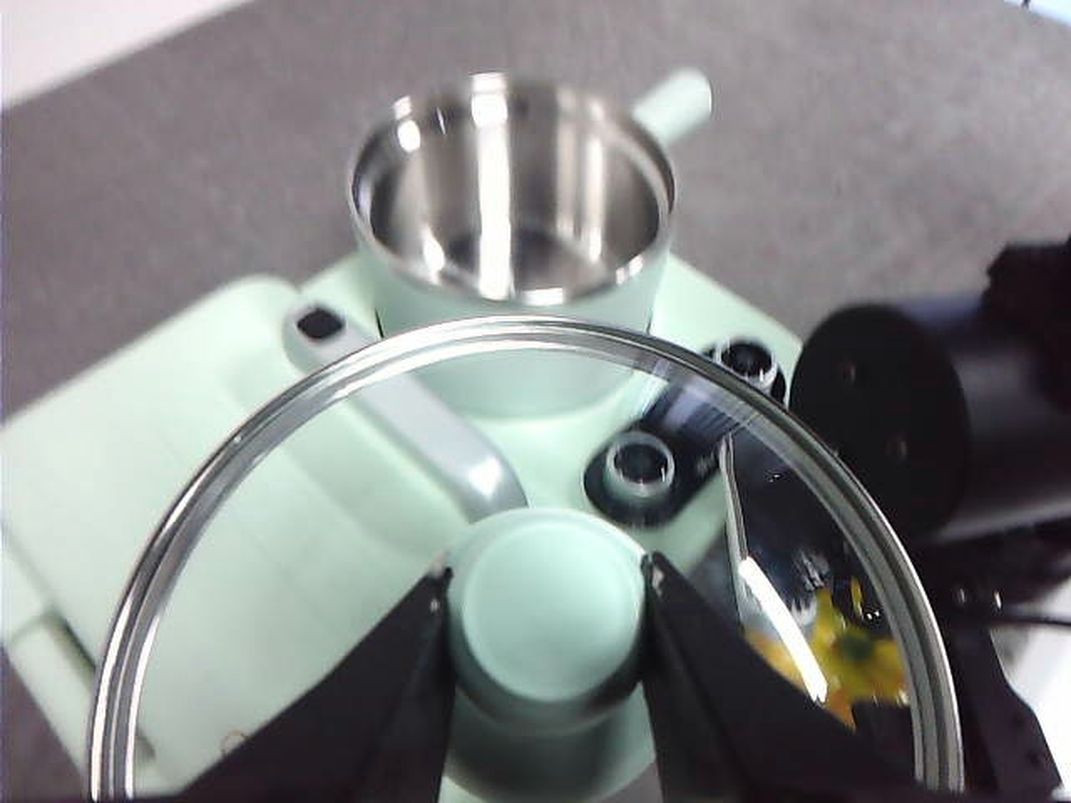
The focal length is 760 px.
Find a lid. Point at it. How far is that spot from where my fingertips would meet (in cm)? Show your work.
Where the fingertips would meet: pixel (554, 584), depth ≈ 12.3 cm
Lid: pixel (358, 484), depth ≈ 32.9 cm
Ahead = object depth - fingertip depth = 32.9 - 12.3 = 20.6 cm
Right of the fingertips ≈ -8.3 cm
Down from the fingertips ≈ 0.6 cm
Straight-line distance = sqrt(ahead^2 + right^2 + down^2) = sqrt(20.6^2 + (-8.3)^2 + 0.6^2) = 22.2 cm
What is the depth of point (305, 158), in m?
0.584
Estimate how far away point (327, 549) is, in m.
0.313
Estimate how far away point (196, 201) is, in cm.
55.3
